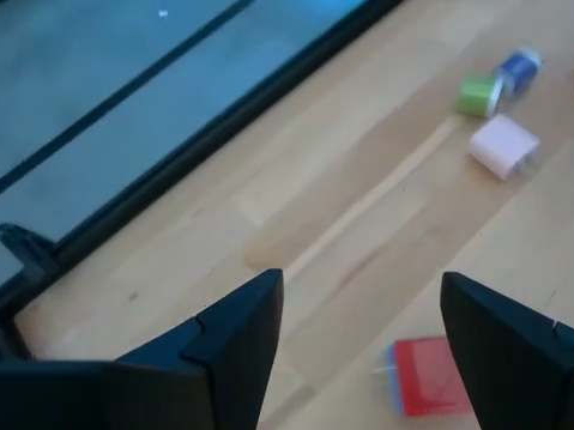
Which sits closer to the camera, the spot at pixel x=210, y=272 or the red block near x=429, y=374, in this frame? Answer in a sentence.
The red block near x=429, y=374 is nearer the lens.

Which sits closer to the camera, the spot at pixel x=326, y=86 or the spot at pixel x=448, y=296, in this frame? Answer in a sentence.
The spot at pixel x=448, y=296 is nearer the lens.

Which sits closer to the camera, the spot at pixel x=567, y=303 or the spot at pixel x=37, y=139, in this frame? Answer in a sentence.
The spot at pixel x=567, y=303 is nearer the lens.

